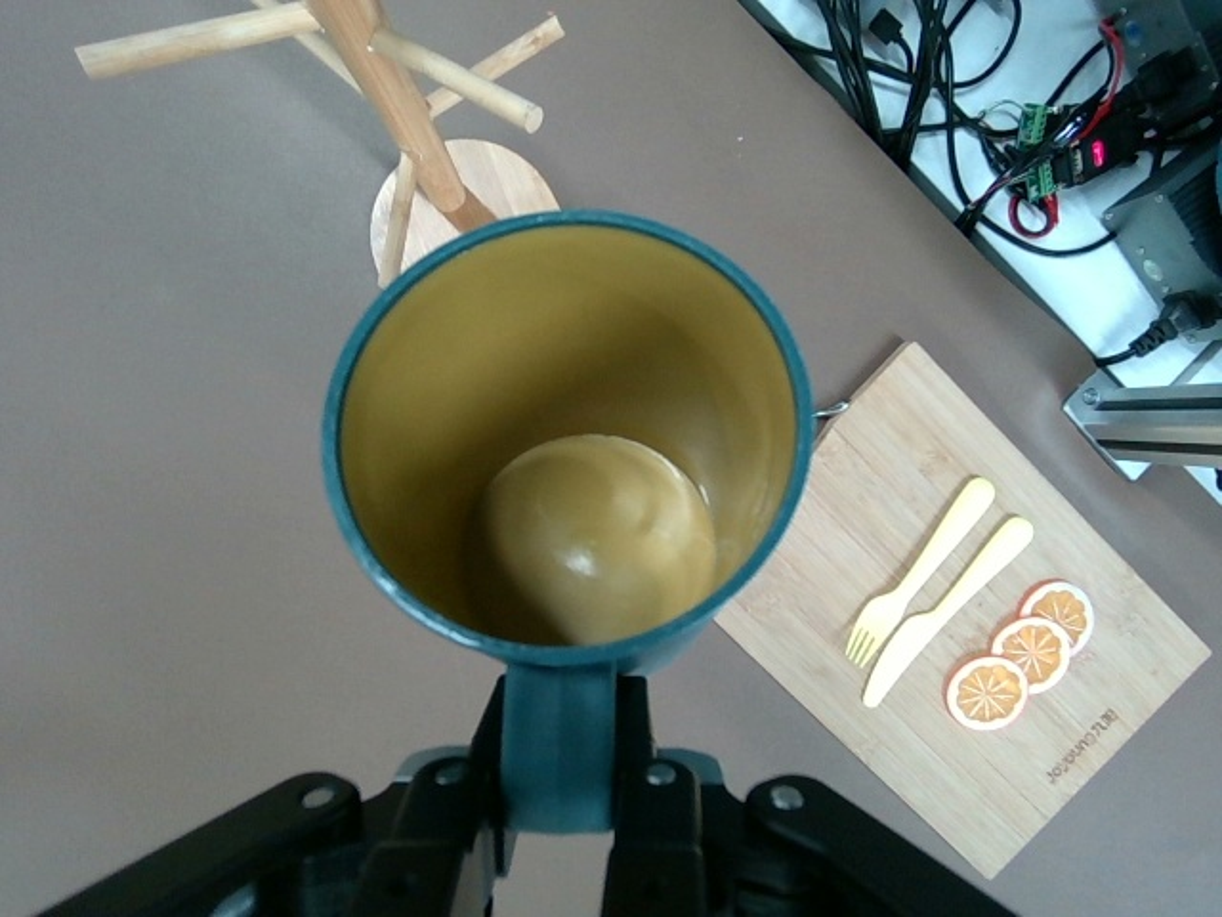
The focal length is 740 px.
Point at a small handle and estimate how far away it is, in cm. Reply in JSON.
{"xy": [974, 501], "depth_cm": 52.0}
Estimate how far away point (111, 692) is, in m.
0.514
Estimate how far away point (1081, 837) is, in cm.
56.1
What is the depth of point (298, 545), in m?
0.516
